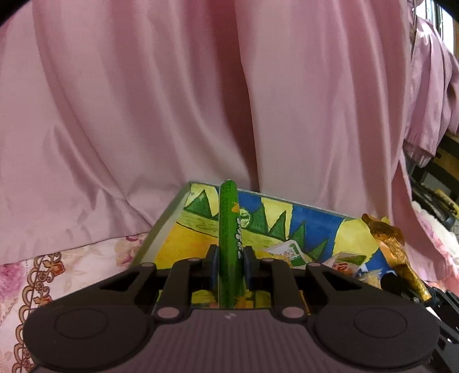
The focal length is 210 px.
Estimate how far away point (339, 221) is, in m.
0.335
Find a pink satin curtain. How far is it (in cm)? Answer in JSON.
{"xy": [172, 100], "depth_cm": 26.2}
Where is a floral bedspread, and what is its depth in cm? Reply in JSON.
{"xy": [57, 273], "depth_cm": 17.9}
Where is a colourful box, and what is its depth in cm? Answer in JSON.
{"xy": [172, 247], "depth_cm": 26.4}
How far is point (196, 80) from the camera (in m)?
0.263
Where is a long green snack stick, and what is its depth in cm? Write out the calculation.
Pixel: (229, 229)
Opposite edges: (218, 244), (242, 244)
Size in the image = 242 - 218 = 24 px
Real size ≈ 1.7 cm
Distance from the camera = focal length · real size / size in the image = 210 · 1.7 / 24 = 14.9 cm
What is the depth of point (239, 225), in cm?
16.3
